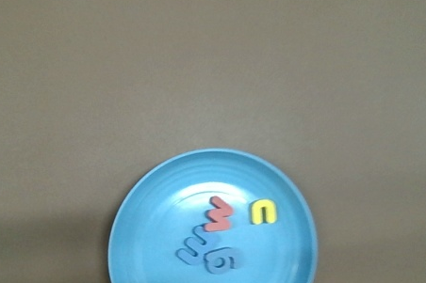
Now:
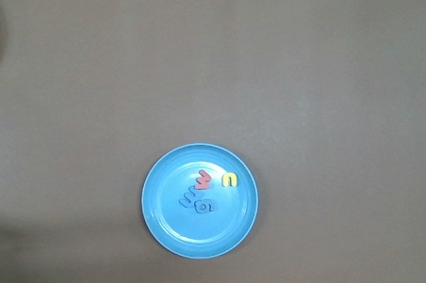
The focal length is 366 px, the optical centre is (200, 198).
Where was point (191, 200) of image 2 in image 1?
[199, 252]
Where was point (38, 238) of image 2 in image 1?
out of view
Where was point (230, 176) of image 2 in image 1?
[264, 206]
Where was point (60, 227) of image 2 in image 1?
out of view
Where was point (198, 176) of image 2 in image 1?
[209, 208]
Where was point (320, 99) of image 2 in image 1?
[400, 75]
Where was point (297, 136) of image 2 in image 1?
[367, 136]
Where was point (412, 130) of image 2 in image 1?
out of view
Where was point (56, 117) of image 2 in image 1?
out of view
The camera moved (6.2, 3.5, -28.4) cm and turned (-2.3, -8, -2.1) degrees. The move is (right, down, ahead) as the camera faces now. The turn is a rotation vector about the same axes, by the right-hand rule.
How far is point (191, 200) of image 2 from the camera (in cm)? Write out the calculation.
Match in image 1: (199, 252)
Lens distortion: small
With the camera's turn undone = (199, 252) rotated by (2.3, 8, 2.1) degrees = (249, 238)
Disparity in x = 249 - 191 = 58 px
Pixels from centre = 249 - 200 = 49 px
Depth = (focal length * move right - pixels from centre * move ahead) / disparity = (366 * 6.2 - 49 * (-28.4)) / 58 = (2269.2 - (-1391.6)) / 58 = 3660.8 / 58 = 63.1 cm
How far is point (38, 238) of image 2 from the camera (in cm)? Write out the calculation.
Match in image 1: out of view, so can't triangulate
Estimated depth ~ 64.6 cm
